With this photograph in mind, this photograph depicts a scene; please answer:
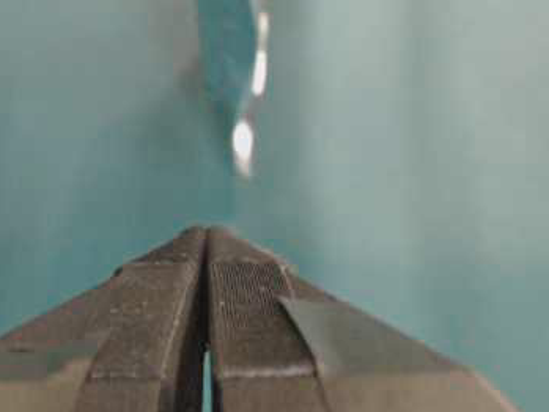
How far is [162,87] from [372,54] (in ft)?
0.316

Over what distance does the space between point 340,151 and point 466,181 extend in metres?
0.054

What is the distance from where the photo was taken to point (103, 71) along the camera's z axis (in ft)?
1.399

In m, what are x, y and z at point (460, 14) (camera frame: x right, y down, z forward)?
(0.086, -0.089, 0.466)

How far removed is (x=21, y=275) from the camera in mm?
372

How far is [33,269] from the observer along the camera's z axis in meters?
0.374

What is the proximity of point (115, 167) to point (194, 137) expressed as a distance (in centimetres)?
3.6

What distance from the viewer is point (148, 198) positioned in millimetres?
396

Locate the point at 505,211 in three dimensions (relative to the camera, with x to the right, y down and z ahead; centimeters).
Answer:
(9.5, 0.2, 41.4)

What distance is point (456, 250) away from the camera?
40.2 centimetres

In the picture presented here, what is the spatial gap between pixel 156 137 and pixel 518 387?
173 millimetres

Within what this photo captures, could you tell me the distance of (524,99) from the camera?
0.445 meters

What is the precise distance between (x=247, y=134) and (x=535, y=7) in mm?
158

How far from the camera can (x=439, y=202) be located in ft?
1.354

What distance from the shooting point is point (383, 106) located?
1.430 feet

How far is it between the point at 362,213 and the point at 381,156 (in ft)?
0.098

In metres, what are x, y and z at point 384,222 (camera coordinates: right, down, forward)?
(0.044, 0.007, 0.405)

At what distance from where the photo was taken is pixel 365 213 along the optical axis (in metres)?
0.407
